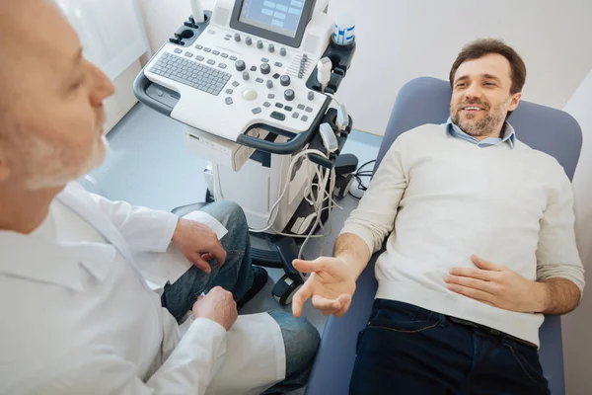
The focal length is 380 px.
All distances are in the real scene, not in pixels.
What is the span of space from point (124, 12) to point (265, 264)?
155 centimetres

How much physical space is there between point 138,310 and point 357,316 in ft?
2.07

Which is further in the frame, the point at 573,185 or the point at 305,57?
the point at 573,185

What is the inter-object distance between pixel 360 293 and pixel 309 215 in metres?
0.62

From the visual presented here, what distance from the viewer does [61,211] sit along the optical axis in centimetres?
85

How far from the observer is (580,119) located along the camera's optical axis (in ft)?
5.37

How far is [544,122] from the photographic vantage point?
1.37m

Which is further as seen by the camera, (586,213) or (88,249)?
(586,213)

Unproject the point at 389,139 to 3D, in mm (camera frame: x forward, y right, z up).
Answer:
(1428, 348, 215)

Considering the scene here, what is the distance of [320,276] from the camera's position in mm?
964

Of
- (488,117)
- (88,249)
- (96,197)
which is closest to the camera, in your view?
(88,249)

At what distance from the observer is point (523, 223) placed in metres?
1.10

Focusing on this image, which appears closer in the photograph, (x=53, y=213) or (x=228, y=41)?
(x=53, y=213)

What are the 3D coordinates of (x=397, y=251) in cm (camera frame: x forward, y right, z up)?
(115, 30, -16)

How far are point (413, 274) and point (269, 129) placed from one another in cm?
60

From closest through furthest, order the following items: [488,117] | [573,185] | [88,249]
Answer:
[88,249]
[488,117]
[573,185]

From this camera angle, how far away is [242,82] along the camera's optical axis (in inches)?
48.5

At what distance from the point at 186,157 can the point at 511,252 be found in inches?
66.7

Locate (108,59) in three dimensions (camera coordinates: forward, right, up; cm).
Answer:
(202, -99, 72)

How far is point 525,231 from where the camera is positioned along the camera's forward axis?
1.10 metres

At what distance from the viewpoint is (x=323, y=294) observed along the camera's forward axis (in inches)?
37.8

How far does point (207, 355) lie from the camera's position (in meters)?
0.90

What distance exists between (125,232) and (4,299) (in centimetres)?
46
